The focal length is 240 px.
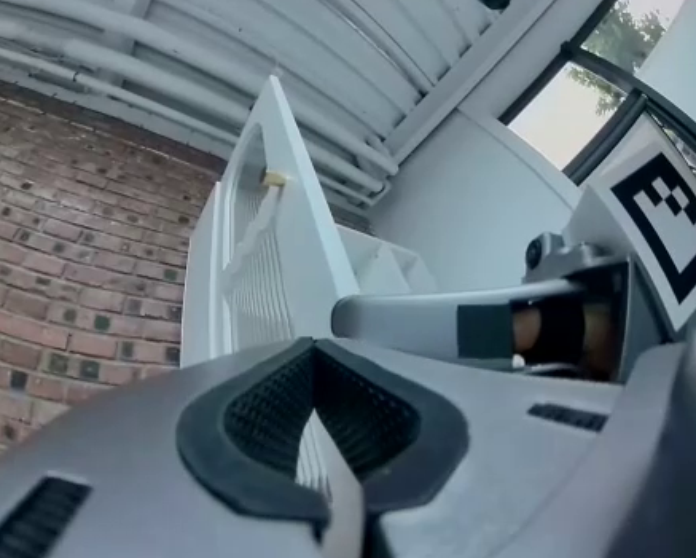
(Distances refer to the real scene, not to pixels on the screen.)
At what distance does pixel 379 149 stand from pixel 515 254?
1137 mm

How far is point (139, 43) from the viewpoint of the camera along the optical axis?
57.1 cm

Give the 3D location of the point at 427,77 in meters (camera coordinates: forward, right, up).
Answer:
(1.350, 0.640, 1.421)

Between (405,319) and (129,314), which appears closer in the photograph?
(405,319)

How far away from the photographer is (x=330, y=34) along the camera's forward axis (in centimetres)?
93.6

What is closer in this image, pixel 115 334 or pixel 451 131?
pixel 115 334

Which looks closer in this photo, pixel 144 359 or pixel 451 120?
pixel 144 359

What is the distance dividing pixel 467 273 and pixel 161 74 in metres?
1.848

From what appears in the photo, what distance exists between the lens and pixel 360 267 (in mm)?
1086

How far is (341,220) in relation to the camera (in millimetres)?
1612

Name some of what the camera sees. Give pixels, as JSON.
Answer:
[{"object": "window", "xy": [612, 43]}]

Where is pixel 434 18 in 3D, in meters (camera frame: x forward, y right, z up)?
(0.967, 0.639, 1.611)

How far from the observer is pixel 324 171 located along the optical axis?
1.396 metres

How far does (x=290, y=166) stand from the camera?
19.5 cm

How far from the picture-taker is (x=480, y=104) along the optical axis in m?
1.349

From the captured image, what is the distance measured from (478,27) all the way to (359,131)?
4.054 ft

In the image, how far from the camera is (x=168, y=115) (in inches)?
28.59

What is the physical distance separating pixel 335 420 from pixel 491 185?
159.9 centimetres
